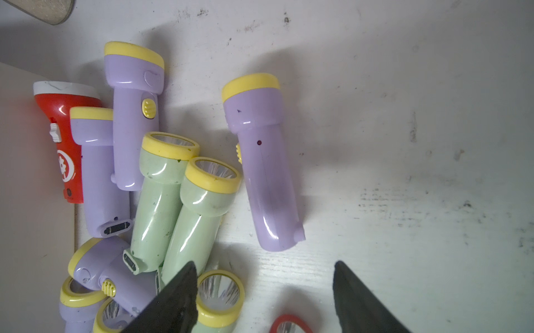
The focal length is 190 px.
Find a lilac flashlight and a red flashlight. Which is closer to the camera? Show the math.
Lilac flashlight: pixel (253, 103), depth ≈ 12.6 cm
Red flashlight: pixel (56, 95), depth ≈ 17.8 cm
Compare the depths: 12.6 < 17.8
Answer: lilac flashlight
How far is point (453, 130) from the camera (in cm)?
13.3
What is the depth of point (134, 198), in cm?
21.1
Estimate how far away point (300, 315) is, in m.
0.168
